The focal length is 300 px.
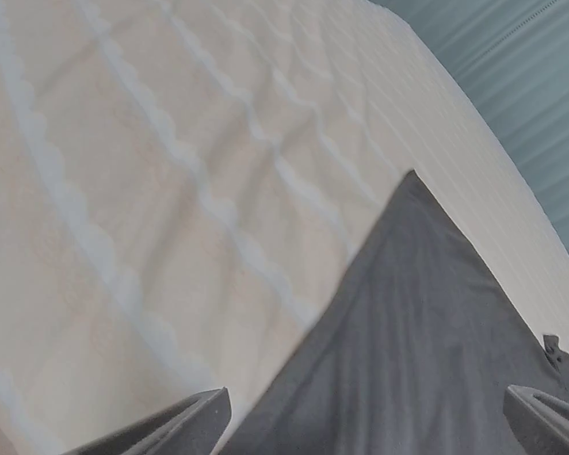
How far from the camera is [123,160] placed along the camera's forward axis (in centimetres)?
17.6

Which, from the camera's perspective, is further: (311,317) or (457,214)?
(457,214)

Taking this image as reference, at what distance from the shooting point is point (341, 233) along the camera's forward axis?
0.242 meters

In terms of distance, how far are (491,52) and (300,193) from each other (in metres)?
1.551

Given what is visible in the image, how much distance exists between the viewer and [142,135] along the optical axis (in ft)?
0.625

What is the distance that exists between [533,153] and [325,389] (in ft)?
5.516

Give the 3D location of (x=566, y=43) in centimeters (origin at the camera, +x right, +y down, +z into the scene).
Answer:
(123.4, -91.8, 86.4)

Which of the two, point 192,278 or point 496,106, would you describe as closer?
point 192,278

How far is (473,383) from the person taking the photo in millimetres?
230

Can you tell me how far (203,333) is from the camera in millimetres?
153

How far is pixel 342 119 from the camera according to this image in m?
0.332

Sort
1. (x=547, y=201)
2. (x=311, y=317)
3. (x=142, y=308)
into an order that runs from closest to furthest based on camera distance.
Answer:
(x=142, y=308)
(x=311, y=317)
(x=547, y=201)

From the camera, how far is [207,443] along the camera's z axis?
85 millimetres

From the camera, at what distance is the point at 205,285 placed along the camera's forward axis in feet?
0.547

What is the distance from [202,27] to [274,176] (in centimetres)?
18.8

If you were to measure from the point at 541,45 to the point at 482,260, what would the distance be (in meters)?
1.418

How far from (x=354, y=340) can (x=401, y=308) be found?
0.210 feet

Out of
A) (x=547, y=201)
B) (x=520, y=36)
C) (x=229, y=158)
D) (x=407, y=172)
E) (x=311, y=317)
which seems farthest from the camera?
(x=547, y=201)

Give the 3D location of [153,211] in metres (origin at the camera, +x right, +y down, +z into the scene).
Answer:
(-0.075, -0.009, 0.171)

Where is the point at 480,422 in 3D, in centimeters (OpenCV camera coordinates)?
(17.6, 18.8, 20.8)

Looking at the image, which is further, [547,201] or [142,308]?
[547,201]

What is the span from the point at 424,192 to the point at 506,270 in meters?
0.239

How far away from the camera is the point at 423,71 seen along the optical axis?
2.473ft
